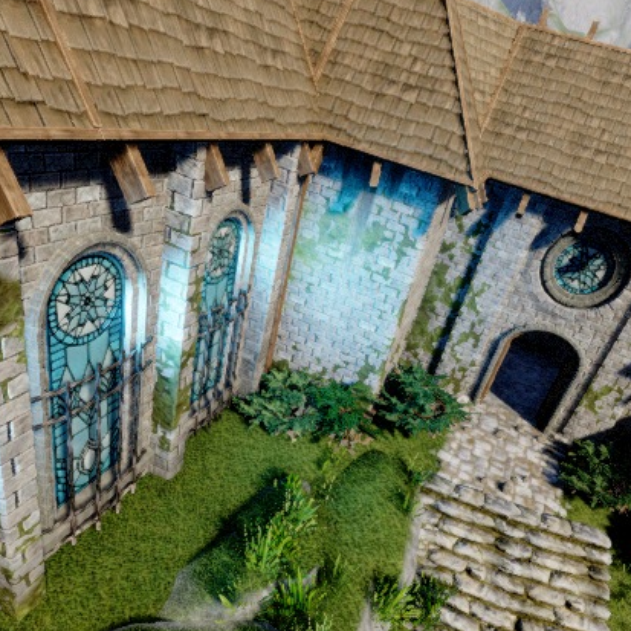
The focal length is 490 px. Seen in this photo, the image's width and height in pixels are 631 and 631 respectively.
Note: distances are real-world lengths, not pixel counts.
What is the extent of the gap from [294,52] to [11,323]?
6.94 meters

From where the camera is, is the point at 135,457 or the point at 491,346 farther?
the point at 491,346

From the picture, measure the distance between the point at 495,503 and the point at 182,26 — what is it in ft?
34.4

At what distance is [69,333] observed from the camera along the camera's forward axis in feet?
20.3

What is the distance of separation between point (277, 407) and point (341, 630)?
499 centimetres

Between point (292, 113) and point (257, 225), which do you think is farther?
point (257, 225)

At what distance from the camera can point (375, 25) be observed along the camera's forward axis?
992 centimetres

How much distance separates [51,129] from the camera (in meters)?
4.36

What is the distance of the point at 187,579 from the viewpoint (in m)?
7.08

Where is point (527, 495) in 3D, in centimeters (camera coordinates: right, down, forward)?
(510, 433, 1098)

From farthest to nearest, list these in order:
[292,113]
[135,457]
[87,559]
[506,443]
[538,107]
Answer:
[506,443] > [538,107] > [292,113] > [135,457] > [87,559]

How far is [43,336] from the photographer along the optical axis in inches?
225

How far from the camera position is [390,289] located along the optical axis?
1053cm

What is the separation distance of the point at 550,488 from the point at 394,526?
15.9 feet

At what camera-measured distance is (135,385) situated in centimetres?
763

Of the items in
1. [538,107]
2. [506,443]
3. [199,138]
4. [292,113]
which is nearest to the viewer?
[199,138]

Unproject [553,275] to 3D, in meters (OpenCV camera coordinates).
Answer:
(5.97, -0.96, 11.96)

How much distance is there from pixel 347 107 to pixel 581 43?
251 inches

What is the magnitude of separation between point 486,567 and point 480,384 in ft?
16.5

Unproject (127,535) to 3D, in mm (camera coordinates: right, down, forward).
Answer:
(-2958, 3507, 7650)

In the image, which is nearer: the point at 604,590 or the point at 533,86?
the point at 604,590

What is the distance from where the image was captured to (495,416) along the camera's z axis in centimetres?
1331

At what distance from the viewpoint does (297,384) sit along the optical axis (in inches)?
449
